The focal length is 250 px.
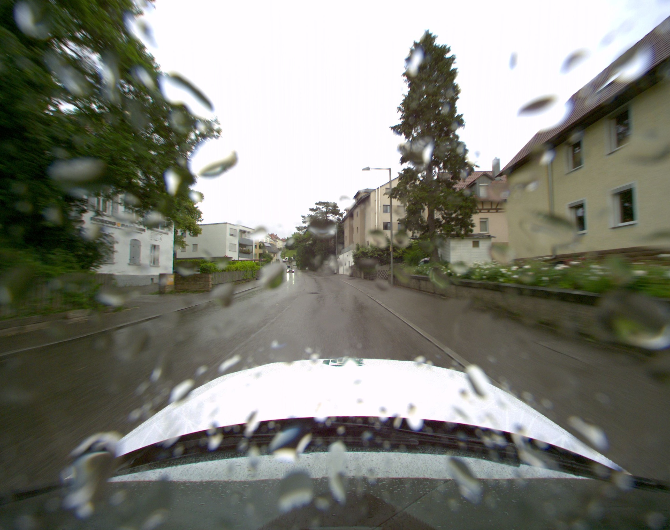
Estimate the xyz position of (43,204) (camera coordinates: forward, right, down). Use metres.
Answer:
(6.40, -7.55, -1.47)

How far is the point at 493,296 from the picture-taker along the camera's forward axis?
725 centimetres

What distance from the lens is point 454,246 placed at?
14627 mm

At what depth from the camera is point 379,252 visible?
85.7ft

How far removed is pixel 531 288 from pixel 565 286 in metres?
0.61

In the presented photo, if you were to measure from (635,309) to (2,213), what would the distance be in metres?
13.4

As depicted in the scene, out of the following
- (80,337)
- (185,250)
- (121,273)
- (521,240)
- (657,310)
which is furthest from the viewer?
(185,250)

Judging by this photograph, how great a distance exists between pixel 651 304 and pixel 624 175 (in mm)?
9167

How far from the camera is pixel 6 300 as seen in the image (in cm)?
556

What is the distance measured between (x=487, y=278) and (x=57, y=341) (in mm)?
11287

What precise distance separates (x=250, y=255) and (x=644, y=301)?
174ft

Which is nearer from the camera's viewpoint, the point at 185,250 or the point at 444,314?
the point at 444,314

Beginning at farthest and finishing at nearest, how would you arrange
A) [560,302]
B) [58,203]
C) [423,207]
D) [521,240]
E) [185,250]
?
[185,250] → [423,207] → [521,240] → [58,203] → [560,302]

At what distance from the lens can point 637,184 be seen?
8865mm

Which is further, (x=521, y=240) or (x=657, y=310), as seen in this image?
(x=521, y=240)

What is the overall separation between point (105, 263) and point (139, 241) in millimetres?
11956

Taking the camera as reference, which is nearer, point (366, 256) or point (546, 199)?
point (546, 199)

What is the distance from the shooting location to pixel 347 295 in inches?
526

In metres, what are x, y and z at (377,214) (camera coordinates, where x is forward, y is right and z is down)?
(40.30, 6.05, -7.79)

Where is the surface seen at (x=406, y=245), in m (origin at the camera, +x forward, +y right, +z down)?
(27.00, 7.22, -1.89)

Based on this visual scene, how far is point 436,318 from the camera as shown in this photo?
6.66m

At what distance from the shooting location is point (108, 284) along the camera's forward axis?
8084 mm

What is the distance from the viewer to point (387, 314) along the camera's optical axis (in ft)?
26.4
